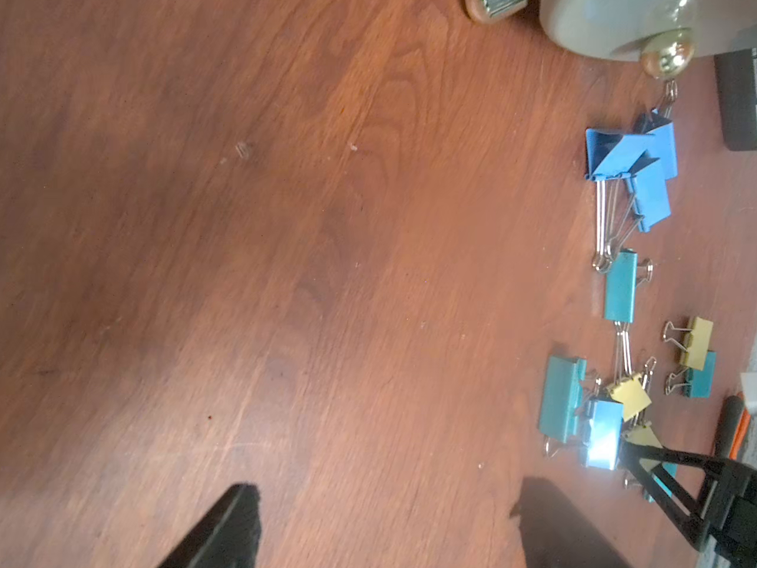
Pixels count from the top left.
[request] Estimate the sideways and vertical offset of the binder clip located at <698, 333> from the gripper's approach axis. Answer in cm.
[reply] 31.8 centimetres right and 15.7 centimetres down.
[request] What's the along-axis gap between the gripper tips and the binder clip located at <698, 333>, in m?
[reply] 0.276 metres.
